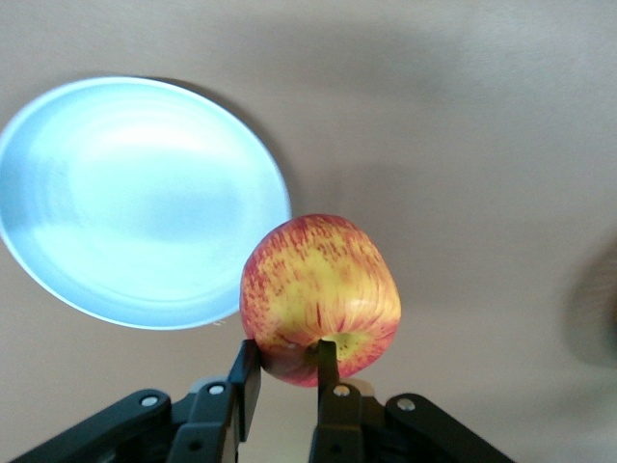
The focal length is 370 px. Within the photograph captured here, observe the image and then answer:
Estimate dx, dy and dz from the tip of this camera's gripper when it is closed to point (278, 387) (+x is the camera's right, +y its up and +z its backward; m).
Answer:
(-0.026, -0.103, -0.242)

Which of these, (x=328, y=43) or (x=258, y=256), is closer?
(x=258, y=256)

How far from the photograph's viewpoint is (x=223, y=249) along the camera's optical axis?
0.993 feet

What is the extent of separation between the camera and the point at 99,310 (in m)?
0.300

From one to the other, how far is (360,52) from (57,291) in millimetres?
284

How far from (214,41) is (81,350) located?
299 millimetres

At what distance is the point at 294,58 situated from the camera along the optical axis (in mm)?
250

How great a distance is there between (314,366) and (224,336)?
227 mm

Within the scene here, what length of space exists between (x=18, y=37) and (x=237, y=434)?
0.856 feet

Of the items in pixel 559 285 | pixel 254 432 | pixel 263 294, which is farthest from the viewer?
pixel 254 432

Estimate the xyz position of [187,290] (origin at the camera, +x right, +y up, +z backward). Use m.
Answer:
(-0.105, -0.047, -0.315)

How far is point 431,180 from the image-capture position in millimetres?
310

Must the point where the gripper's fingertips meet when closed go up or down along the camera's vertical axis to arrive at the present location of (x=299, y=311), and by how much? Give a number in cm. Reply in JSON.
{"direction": "up", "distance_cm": 3.4}

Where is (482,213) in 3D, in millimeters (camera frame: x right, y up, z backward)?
(153, 20, -332)

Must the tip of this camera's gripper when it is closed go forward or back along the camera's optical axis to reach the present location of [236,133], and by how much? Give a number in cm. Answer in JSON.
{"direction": "forward", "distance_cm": 8.6}

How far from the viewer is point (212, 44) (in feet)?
0.786

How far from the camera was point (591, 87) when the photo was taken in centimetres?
28.8

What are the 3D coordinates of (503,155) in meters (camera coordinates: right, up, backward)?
(0.159, 0.066, -0.307)

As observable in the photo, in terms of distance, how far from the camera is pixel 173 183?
0.897 ft

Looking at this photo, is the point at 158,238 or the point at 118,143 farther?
the point at 158,238

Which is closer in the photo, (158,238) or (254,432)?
(158,238)

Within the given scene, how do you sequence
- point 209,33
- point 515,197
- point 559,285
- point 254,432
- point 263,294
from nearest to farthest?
point 263,294 < point 209,33 < point 515,197 < point 559,285 < point 254,432

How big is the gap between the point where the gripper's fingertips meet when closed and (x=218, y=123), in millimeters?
169

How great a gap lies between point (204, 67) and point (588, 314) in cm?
46.6

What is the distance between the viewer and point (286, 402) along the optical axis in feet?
1.386

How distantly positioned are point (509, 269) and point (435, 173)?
0.466 feet

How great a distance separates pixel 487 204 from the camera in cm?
32.8
